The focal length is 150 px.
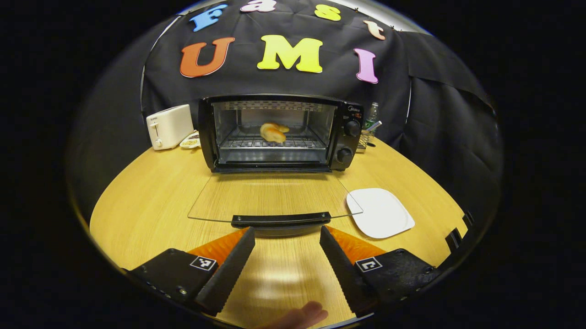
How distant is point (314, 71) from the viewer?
0.61 metres

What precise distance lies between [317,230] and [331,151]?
8.16 inches

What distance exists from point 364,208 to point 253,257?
228 mm

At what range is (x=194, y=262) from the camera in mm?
58

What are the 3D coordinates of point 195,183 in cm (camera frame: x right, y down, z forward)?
(-22.9, 4.4, 29.7)

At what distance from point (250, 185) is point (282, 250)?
176 mm

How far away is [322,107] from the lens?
28.0cm

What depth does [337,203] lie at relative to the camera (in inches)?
10.94

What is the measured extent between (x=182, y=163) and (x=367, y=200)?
20.38 inches

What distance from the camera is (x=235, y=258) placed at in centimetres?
8.5

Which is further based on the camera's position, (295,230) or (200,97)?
(200,97)

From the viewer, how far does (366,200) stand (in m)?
0.28

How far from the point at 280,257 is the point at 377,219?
0.19 m

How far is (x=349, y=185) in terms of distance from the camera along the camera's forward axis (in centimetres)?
33.3

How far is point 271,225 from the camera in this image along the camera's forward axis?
19.4cm

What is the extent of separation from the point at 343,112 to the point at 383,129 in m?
0.81

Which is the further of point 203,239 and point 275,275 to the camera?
point 203,239

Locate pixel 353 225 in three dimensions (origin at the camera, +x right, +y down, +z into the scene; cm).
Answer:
(11.3, 11.8, 22.7)

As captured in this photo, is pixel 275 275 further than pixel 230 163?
No

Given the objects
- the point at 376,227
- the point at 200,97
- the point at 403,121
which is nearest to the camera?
the point at 376,227

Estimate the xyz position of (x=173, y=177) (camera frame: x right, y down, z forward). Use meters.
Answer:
(-0.321, 0.030, 0.303)

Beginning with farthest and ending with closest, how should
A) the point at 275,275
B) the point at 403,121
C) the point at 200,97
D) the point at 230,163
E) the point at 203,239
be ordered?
the point at 403,121
the point at 200,97
the point at 230,163
the point at 203,239
the point at 275,275

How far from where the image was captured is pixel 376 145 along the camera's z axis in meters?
0.60
